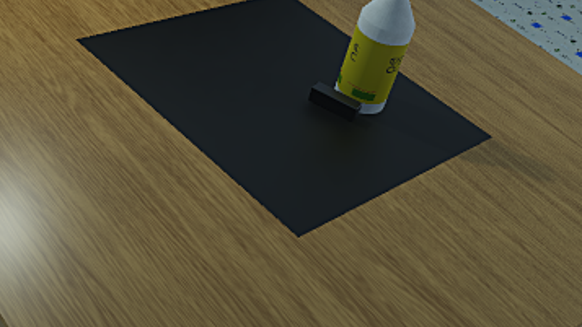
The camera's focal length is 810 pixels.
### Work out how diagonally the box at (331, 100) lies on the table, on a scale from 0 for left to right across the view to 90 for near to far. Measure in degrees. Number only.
28

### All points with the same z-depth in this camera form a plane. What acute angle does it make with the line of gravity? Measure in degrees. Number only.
36

